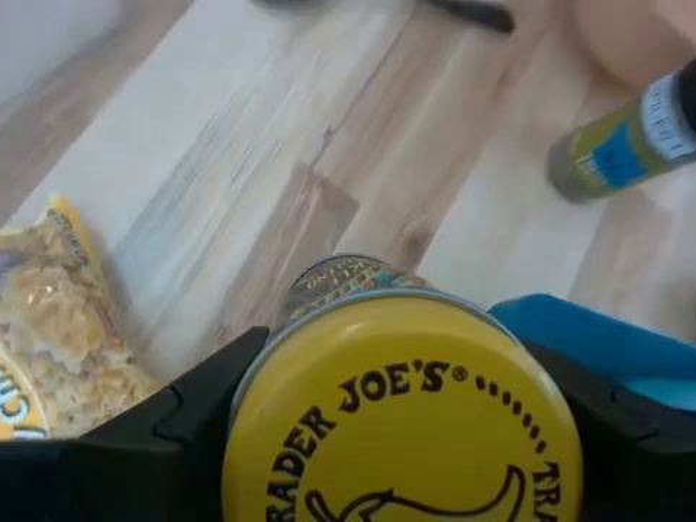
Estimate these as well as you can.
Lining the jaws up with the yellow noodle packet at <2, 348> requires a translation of 13 centimeters left and 3 centimeters down.
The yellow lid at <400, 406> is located 5 centimeters from the end effector's fingertips.
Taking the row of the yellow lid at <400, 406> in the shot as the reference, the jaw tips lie above it.
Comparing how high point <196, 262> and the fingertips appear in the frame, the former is higher.
